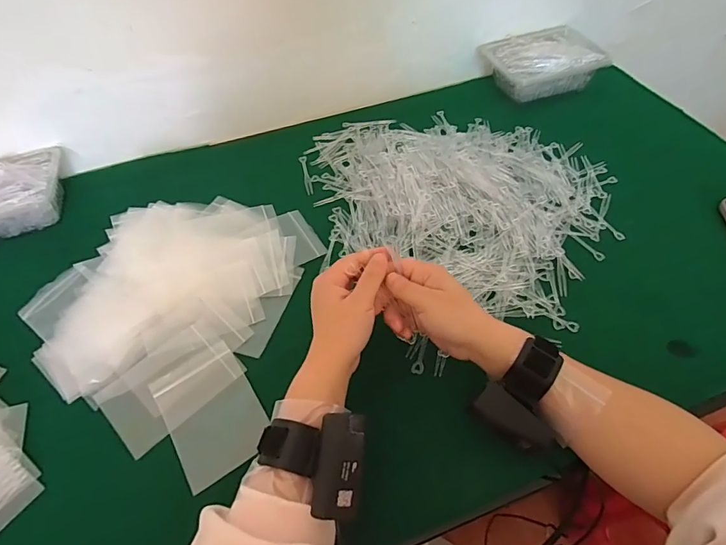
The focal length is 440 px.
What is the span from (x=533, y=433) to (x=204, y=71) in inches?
24.62

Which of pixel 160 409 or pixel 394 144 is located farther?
pixel 394 144

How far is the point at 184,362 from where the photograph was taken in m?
0.47

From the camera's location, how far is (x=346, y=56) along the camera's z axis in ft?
2.22

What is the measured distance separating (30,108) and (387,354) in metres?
0.57

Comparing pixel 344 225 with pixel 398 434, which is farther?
pixel 344 225

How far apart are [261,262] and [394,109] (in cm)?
35.9

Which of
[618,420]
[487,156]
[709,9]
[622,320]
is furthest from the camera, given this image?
[709,9]

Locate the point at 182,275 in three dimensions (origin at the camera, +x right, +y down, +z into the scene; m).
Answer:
(-0.200, 0.003, 0.515)

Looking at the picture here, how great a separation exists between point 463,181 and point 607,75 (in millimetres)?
354

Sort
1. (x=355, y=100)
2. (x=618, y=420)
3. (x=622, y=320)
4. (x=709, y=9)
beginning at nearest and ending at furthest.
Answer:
(x=618, y=420) < (x=622, y=320) < (x=355, y=100) < (x=709, y=9)

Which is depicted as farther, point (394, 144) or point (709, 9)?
point (709, 9)

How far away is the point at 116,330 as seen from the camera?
0.49m

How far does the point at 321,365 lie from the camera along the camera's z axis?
1.248 feet

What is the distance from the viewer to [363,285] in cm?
40.4

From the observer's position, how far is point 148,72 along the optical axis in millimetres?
629

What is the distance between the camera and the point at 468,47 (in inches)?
28.34

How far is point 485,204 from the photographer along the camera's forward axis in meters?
0.55

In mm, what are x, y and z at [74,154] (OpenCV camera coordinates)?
(-408, -168, 662)

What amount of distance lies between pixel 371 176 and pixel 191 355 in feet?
1.04

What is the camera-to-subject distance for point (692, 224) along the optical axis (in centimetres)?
50.8

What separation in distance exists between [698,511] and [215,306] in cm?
46.1

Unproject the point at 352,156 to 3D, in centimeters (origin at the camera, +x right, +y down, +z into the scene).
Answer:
(-1.4, -16.8, 64.2)
